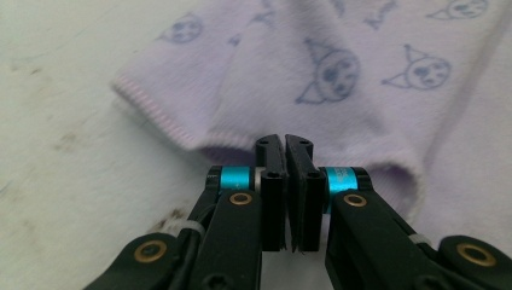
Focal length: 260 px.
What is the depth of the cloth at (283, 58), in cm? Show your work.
True size ≈ 15.7 cm
Edges: (172, 25), (463, 112)
Size in the image = √((463 - 172)² + (112 - 25)²) = 304 px
Distance from the camera = focal length × true size / size in the image = 260 × 15.7 / 304 = 13.4 cm
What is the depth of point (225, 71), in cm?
13.0
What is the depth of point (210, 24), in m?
0.142
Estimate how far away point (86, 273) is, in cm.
10.7
